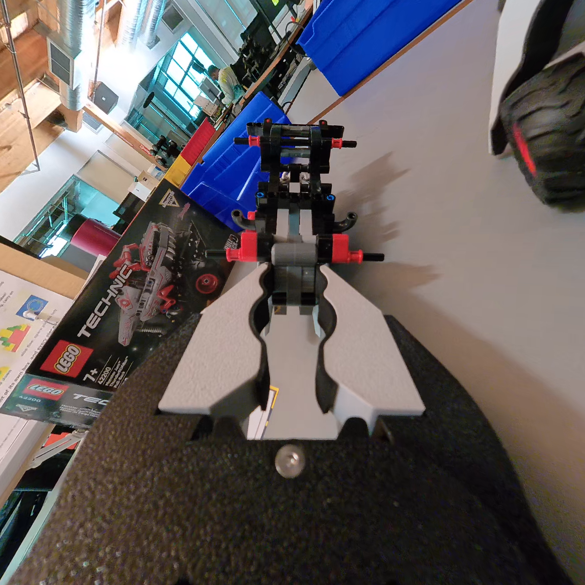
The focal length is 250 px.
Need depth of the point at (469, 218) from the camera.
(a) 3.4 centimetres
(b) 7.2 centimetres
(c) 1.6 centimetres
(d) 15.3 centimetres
(d)
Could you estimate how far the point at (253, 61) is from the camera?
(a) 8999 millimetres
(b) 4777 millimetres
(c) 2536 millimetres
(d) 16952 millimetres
(c)
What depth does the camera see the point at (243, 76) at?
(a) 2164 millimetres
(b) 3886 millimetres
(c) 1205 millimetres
(b)
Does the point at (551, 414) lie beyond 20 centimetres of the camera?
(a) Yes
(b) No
(b)
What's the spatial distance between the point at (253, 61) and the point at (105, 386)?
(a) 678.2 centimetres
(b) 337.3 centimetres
(b)
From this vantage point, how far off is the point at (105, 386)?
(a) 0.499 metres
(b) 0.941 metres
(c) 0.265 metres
(c)
